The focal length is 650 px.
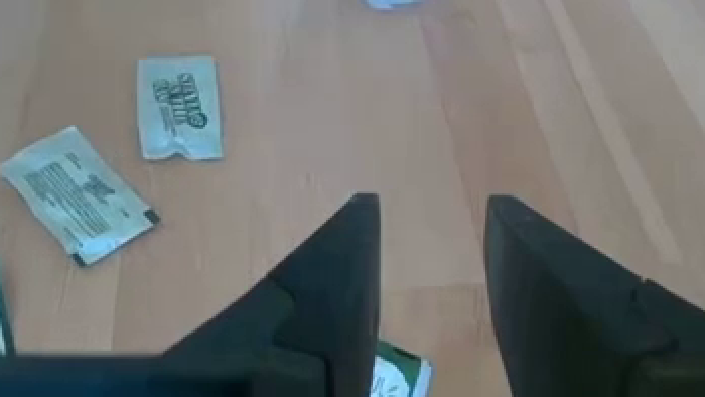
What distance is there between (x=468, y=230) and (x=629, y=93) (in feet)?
0.46

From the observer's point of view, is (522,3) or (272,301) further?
(522,3)

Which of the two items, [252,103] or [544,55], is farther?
[544,55]

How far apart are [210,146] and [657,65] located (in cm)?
25.4

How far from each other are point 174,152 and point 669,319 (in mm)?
237

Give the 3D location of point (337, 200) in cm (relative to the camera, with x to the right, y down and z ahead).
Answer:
(-0.6, 0.0, 27.5)

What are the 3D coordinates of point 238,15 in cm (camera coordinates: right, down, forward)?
(-5.9, -9.5, 33.2)

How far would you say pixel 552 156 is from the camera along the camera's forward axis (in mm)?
309

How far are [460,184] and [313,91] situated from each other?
82mm

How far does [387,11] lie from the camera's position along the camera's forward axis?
35.3 centimetres

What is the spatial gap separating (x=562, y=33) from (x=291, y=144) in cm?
18.1

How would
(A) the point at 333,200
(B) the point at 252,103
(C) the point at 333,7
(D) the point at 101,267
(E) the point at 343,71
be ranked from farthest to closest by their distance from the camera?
(C) the point at 333,7
(E) the point at 343,71
(B) the point at 252,103
(A) the point at 333,200
(D) the point at 101,267

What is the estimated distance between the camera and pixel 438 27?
35.1 centimetres

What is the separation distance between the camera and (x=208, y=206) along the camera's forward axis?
26.4cm

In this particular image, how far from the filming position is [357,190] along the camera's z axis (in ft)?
0.92

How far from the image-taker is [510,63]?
0.34 metres

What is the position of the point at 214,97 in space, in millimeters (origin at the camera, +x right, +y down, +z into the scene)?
(-63, -46, 297)

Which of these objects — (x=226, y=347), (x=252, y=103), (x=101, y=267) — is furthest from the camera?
(x=252, y=103)

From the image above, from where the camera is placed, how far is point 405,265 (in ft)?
0.86

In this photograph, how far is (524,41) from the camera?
0.35m

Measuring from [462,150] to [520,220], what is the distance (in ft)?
0.69

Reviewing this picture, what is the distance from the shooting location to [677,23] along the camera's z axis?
390 millimetres
